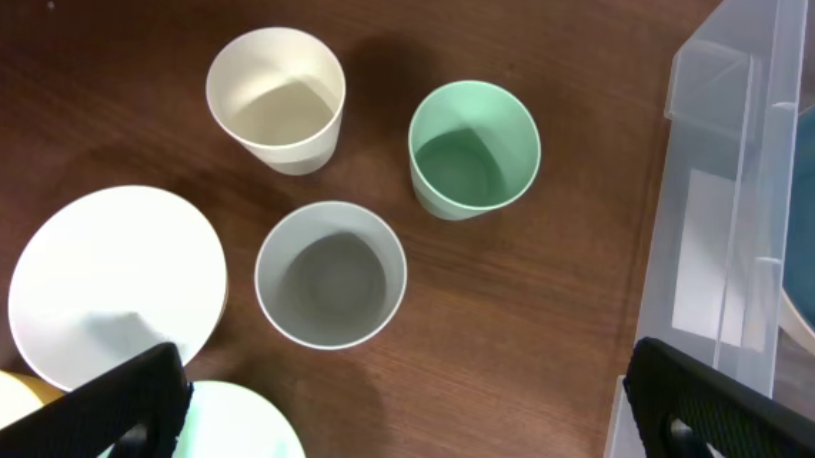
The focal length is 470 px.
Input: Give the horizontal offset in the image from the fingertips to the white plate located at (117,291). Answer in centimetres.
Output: left 19.7 centimetres
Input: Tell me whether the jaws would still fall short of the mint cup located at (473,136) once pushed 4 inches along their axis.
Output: yep
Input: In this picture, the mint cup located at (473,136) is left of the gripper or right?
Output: right
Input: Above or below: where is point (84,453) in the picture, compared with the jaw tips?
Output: below
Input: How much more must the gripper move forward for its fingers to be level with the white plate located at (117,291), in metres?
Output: 0.179 metres
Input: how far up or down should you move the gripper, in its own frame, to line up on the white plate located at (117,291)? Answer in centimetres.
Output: down 11.7 centimetres
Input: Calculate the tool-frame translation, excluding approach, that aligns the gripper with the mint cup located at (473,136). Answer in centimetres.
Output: right 4.3 centimetres and down 3.1 centimetres
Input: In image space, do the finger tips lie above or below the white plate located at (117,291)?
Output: below
